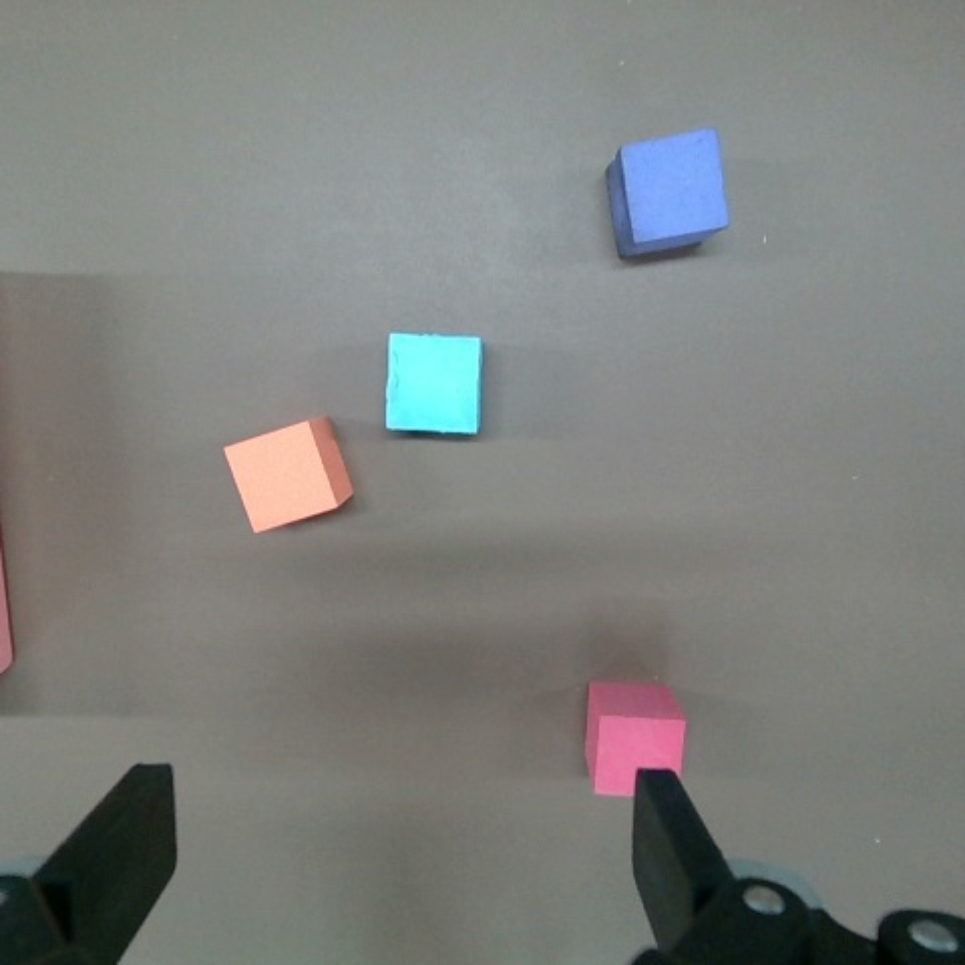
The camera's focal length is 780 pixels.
If the robot turned its wrist camera as little as possible so that the blue block at 666,179 just slipped out of view, would it turn right or left? Answer: left
In the picture, is moving to the blue block at 666,179 from the centre a move away from or towards the left edge? Answer: away from
With y measured upward from the image's bottom edge, which of the blue block at 666,179 or the orange block at 292,473 comes first when sorting by y ascending? Answer: the orange block
Is more or less of the orange block at 292,473 found on the photo's left half than on its right half? Answer: more
